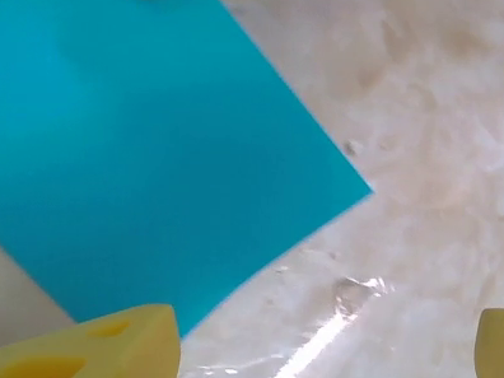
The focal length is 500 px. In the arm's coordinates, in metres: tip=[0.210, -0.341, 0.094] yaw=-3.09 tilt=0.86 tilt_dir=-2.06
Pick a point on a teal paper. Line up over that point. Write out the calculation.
Teal paper: at (116, 131)
Where the gripper would land: (196, 307)
Gap right in the image ~ -0.030 m
Gap up in the image ~ 0.054 m
Image right, in the arm's axes = (cos(yaw), sin(yaw)) = (cos(-3.09), sin(-3.09)) = (-0.999, -0.052)
Image up, in the arm's axes = (-sin(yaw), cos(yaw)) = (0.052, -0.999)
Move = gap right * image right + gap up * image up = -0.030 * (-0.999, -0.052) + 0.054 * (0.052, -0.999) = (0.033, -0.052) m
Goal = tip + move = (0.210, -0.341) + (0.033, -0.052) = (0.243, -0.393) m
Distance to move = sqrt(0.033**2 + (-0.052)**2) = 0.062 m
Lined up before the move (within 0.02 m)? 0.062 >= 0.02, so no
